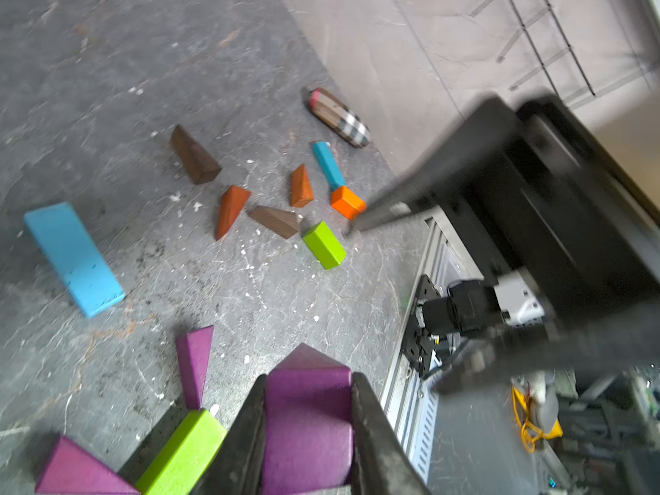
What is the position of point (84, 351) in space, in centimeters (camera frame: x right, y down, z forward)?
(-18.9, 7.5, 20.1)

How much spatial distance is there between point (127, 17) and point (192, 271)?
0.310m

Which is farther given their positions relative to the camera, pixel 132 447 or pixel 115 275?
pixel 115 275

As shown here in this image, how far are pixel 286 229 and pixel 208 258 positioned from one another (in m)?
0.109

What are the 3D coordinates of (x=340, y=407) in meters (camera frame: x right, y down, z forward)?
(0.003, 0.043, 0.081)

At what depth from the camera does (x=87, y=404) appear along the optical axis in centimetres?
19.4

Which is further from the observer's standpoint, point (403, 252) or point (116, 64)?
point (403, 252)

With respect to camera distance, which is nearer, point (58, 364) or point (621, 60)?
point (58, 364)

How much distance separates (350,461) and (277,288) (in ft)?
0.911

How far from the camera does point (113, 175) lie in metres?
0.250

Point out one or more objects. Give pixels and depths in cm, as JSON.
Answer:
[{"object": "purple wedge", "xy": [308, 411], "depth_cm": 7.9}]

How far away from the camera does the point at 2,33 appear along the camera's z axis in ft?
0.721

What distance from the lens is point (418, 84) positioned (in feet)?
2.090

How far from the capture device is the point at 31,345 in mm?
182

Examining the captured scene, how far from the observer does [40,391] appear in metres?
0.180

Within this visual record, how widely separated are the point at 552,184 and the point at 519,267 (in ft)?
0.146

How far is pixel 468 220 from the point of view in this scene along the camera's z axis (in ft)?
0.502

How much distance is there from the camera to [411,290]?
0.577 m
